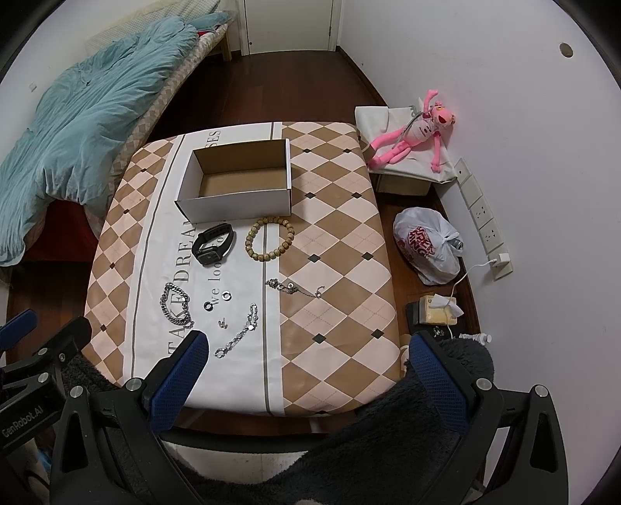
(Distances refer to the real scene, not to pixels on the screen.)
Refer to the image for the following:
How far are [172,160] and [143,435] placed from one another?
552 millimetres

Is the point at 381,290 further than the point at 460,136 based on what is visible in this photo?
No

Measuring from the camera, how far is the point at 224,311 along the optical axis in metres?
0.328

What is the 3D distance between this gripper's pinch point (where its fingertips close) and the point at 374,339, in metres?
0.223

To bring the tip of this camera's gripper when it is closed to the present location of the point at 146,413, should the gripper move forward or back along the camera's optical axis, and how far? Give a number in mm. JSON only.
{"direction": "back", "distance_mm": 74}

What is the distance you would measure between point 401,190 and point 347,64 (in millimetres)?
1630

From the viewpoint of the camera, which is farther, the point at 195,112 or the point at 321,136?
the point at 195,112

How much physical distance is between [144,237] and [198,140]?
26.5cm

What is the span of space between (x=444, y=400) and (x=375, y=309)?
0.269 metres

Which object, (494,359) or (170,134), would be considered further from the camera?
(170,134)

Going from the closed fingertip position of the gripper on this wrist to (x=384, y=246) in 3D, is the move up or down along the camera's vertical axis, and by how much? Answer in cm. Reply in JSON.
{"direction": "up", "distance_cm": 6.6}

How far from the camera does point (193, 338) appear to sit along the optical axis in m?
0.097

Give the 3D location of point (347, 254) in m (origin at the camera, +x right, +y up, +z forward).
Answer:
(0.060, 0.015, 0.368)

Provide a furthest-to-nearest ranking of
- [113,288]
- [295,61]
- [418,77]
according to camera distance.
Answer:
[295,61]
[418,77]
[113,288]

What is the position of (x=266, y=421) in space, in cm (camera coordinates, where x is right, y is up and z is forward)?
(-13.1, -48.8, 61.9)

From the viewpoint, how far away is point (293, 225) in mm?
384

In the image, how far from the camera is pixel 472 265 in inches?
28.04

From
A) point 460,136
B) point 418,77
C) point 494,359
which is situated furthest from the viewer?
point 418,77

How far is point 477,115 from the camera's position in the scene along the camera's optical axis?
517 mm

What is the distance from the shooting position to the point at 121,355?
286 mm

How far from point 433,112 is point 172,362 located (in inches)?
37.77

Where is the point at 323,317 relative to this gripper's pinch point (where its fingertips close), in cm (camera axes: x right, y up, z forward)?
(2.1, -3.8, 20.1)

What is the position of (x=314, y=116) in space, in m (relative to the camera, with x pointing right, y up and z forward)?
(0.032, 0.839, 1.178)

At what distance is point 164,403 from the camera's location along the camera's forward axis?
63 mm

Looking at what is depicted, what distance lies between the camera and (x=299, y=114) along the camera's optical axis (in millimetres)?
1180

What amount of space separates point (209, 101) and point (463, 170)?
5.075 feet

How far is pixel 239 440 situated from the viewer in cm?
28.4
